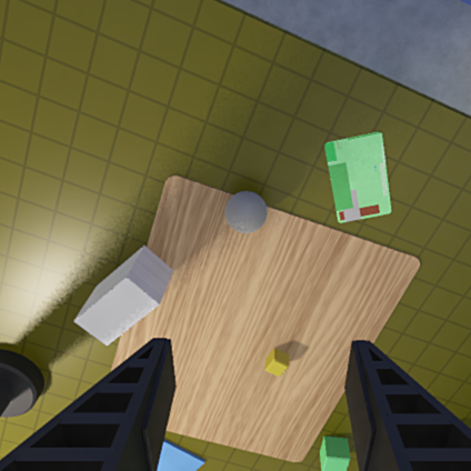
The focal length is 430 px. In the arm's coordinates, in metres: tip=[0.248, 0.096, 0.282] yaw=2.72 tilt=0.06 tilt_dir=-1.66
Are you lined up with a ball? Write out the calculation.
Ball: pixel (246, 212)
Where the gripper would land: (275, 111)
Gap right in the image ≈ -0.024 m
Gap up in the image ≈ -0.084 m
Image right, in the arm's axes = (cos(yaw), sin(yaw)) = (cos(2.72), sin(2.72)) = (-0.912, 0.409)
Image up, in the arm's axes = (-sin(yaw), cos(yaw)) = (-0.409, -0.912)
Move = gap right × image right + gap up × image up = -0.024 × (-0.912, 0.409) + (-0.084) × (-0.409, -0.912) = (0.056, 0.067) m
Target = tip + move = (0.248, 0.096) + (0.056, 0.067) = (0.304, 0.163) m
Distance to move = √(0.056² + 0.067²) = 0.087 m
Lined up (within 0.02 m)? 0.087 ≥ 0.02, so no
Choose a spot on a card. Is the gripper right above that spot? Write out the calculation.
Card: pixel (359, 177)
Where the gripper would land: (275, 111)
Gap right in the image ≈ 0.083 m
Gap up in the image ≈ -0.061 m
Image right, in the arm's axes = (cos(yaw), sin(yaw)) = (cos(2.72), sin(2.72)) = (-0.912, 0.409)
Image up, in the arm's axes = (-sin(yaw), cos(yaw)) = (-0.409, -0.912)
Move = gap right × image right + gap up × image up = 0.083 × (-0.912, 0.409) + (-0.061) × (-0.409, -0.912) = (-0.051, 0.090) m
Target = tip + move = (0.248, 0.096) + (-0.051, 0.090) = (0.197, 0.186) m
Distance to move = √((-0.051)² + 0.090²) = 0.103 m
Lined up (within 0.02 m)? 0.103 ≥ 0.02, so no
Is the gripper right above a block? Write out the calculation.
Block: pixel (124, 296)
Where the gripper would land: (275, 111)
Gap right in the image ≈ -0.135 m
Gap up in the image ≈ -0.164 m
Image right, in the arm's axes = (cos(yaw), sin(yaw)) = (cos(2.72), sin(2.72)) = (-0.912, 0.409)
Image up, in the arm's axes = (-sin(yaw), cos(yaw)) = (-0.409, -0.912)
Move = gap right × image right + gap up × image up = -0.135 × (-0.912, 0.409) + (-0.164) × (-0.409, -0.912) = (0.190, 0.094) m
Target = tip + move = (0.248, 0.096) + (0.190, 0.094) = (0.438, 0.190) m
Distance to move = √(0.190² + 0.094²) = 0.212 m
Lined up (within 0.02 m)? 0.212 ≥ 0.02, so no
